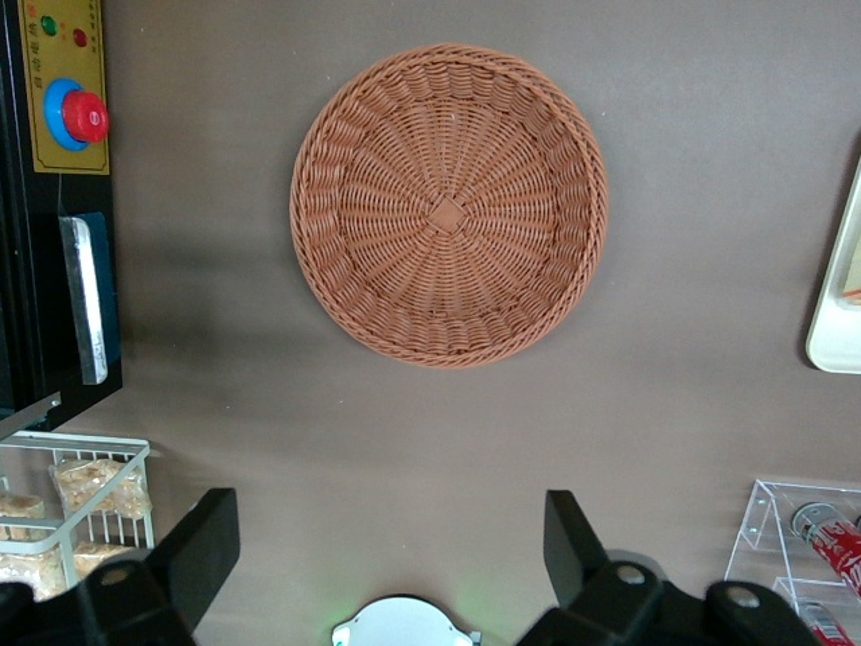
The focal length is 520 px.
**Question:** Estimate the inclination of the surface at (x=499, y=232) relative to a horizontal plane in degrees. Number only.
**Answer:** 2

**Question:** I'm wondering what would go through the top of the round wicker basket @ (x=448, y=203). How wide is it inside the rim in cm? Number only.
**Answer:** 27.3

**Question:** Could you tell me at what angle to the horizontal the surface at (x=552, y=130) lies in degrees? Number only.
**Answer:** 63

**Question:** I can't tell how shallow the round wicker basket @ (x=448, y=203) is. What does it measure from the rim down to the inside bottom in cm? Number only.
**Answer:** 4.3

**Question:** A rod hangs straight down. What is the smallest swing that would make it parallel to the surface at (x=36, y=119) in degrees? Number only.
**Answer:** 2

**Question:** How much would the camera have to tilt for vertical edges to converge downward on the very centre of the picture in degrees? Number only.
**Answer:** 17

